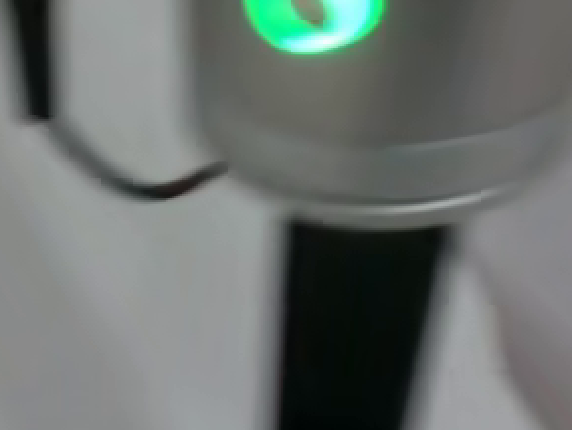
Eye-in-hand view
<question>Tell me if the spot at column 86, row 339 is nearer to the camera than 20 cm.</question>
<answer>No.</answer>
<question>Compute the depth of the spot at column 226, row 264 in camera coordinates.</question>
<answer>Looks like 49.1 cm.</answer>
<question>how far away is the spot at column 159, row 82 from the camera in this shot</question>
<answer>Looks like 54.6 cm.</answer>
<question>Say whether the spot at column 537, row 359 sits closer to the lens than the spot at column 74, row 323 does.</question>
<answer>No.</answer>
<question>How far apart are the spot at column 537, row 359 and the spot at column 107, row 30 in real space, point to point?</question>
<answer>Approximately 24.3 cm.</answer>
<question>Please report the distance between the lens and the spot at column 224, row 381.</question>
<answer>Close to 45.0 cm.</answer>
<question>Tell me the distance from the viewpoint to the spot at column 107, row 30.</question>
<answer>Roughly 54.8 cm.</answer>
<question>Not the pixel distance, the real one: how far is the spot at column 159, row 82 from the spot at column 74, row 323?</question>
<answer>Approximately 15.2 cm.</answer>
